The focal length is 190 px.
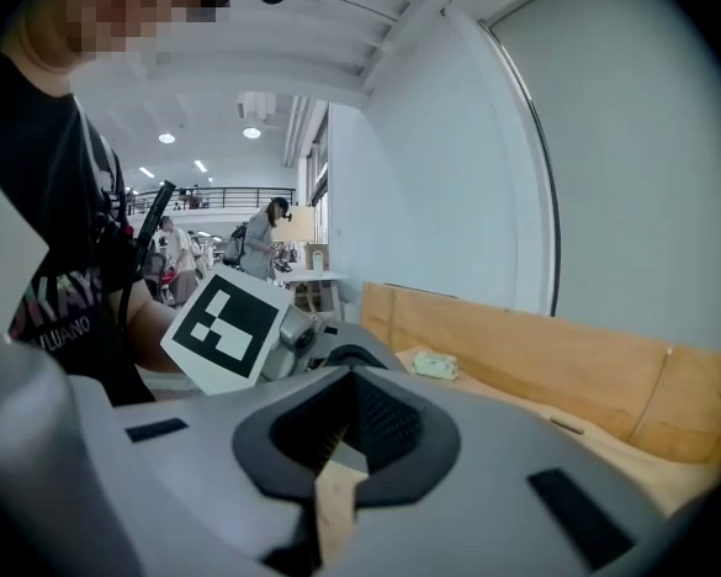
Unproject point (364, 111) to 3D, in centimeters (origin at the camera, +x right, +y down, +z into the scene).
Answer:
(5.3, -163.4, 129.4)

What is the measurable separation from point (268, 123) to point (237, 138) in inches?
32.31

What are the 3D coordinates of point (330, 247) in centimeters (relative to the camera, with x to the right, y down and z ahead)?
(-38.6, -53.9, 235.6)

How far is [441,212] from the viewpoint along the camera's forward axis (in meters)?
0.82

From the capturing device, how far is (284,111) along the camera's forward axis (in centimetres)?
291.3

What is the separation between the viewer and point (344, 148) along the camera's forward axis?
5.763 ft

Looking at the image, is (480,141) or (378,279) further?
(378,279)

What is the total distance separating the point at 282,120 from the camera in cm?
314.4

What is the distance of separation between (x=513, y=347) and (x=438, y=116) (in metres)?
1.10

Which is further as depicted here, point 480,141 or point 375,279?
point 375,279

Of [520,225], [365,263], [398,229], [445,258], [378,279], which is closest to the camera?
[520,225]

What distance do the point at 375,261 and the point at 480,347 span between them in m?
0.95

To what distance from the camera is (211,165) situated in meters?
3.06

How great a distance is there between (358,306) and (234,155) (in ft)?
15.75

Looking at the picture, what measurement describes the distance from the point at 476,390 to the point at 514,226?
0.58 m

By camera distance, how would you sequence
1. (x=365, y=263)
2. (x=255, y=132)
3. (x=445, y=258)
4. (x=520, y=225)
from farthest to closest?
(x=255, y=132) → (x=365, y=263) → (x=445, y=258) → (x=520, y=225)

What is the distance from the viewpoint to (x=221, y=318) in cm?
10.4

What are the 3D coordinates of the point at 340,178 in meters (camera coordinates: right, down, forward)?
(-0.220, -1.269, 1.912)

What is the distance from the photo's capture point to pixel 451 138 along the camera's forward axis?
0.67 meters

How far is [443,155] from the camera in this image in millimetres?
741

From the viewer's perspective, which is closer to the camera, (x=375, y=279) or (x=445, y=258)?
(x=445, y=258)

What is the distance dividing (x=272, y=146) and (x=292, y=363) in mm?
5469

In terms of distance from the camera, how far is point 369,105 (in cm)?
121.1
